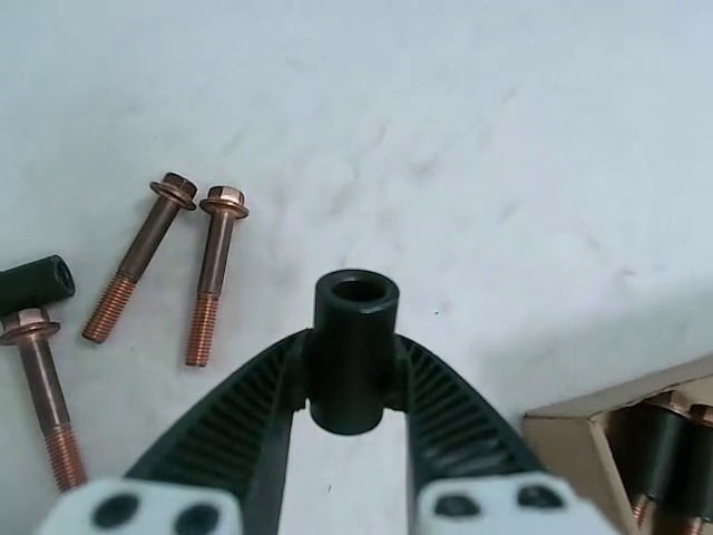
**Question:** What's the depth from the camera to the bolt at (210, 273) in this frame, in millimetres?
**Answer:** Roughly 202 millimetres

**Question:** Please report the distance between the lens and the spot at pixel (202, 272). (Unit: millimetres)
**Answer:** Roughly 203 millimetres

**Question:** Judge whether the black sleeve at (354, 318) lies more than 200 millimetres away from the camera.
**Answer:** No

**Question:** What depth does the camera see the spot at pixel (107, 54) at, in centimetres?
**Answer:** Roughly 23.3 centimetres

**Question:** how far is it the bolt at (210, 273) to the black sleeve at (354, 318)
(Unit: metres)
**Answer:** Roughly 0.107 metres

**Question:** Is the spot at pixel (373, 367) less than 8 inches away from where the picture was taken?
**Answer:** Yes

